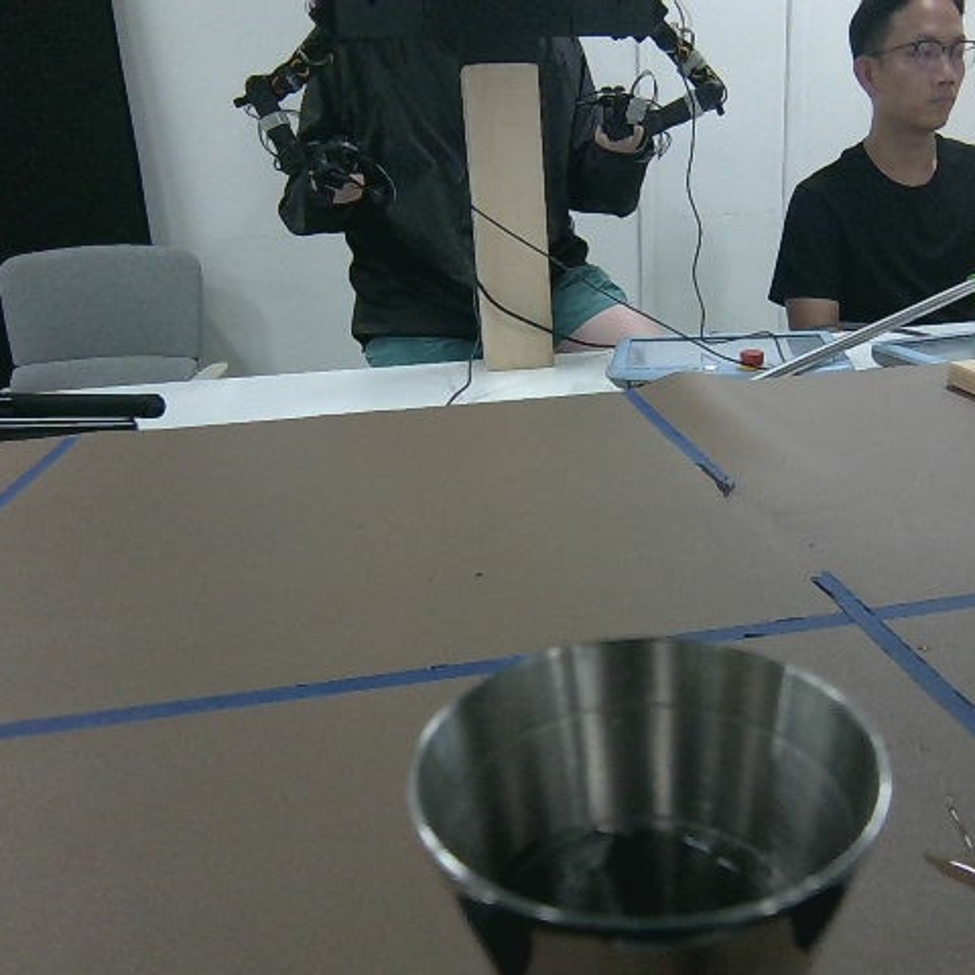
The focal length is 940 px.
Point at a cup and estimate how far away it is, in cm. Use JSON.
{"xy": [638, 807], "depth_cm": 15.1}
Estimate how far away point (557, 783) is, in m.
0.147
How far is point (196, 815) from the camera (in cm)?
27.3
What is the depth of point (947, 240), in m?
1.737
